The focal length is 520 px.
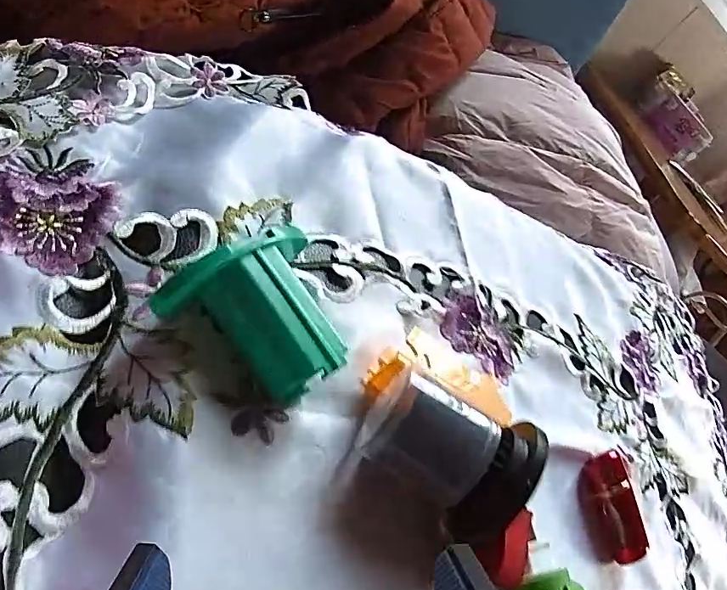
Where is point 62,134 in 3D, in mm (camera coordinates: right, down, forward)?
(-143, -88, 220)

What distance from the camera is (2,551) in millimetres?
118

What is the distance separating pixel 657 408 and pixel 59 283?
1.439 ft

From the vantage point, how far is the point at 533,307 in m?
0.351

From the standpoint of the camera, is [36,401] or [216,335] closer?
[36,401]

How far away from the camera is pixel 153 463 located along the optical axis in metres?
0.157

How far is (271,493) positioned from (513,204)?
430mm

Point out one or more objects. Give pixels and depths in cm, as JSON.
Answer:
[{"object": "green spool", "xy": [258, 322], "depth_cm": 18.5}]

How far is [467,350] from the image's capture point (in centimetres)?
28.6

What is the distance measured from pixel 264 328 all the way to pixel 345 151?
7.06 inches

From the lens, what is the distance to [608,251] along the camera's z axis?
553 millimetres

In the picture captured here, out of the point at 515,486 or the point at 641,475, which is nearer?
the point at 515,486

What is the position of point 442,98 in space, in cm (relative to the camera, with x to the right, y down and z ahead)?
(9.3, -23.0, 57.0)

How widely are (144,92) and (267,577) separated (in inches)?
10.14

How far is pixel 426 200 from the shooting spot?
34.4cm

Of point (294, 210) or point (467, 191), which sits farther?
point (467, 191)

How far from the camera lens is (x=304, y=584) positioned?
0.163 m

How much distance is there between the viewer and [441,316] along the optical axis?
283 mm
